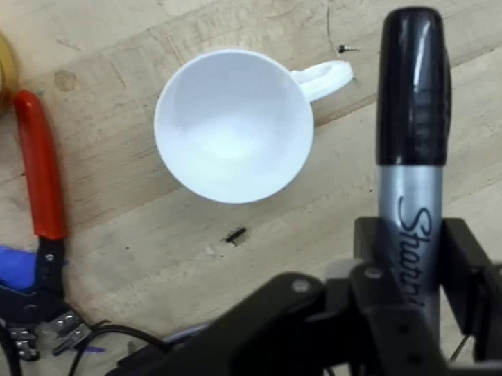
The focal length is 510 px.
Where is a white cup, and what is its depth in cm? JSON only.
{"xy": [232, 111], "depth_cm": 29.4}
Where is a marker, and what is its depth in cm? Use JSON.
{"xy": [414, 66], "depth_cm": 15.5}
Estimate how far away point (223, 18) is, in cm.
29.4
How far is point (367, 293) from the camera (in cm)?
11.8
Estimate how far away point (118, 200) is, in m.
0.321
